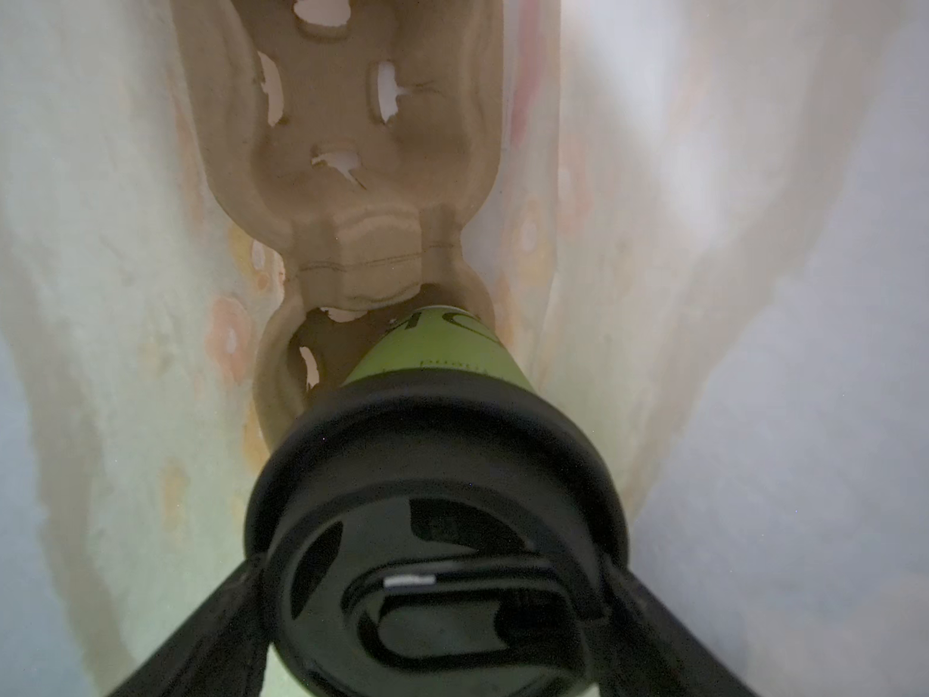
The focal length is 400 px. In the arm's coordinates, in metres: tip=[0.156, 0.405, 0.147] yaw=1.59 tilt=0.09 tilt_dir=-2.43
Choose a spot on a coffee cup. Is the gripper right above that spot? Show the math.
Coffee cup: pixel (431, 495)
Where the gripper would land: (421, 568)
Gap right in the picture ≈ 0.003 m
Gap up in the picture ≈ 0.033 m
Picture right, in the arm's axes = (cos(yaw), sin(yaw)) = (cos(1.59), sin(1.59)) = (-0.019, 1.000)
Picture up, in the arm's axes = (-sin(yaw), cos(yaw)) = (-1.000, -0.019)
Move = gap right × picture right + gap up × picture up = 0.003 × (-0.019, 1.000) + 0.033 × (-1.000, -0.019) = (-0.033, 0.002) m
Target = tip + move = (0.156, 0.405) + (-0.033, 0.002) = (0.123, 0.407) m
Length of the move = √((-0.033)² + 0.002²) = 0.033 m
Lined up (within 0.02 m)? 0.033 ≥ 0.02, so no
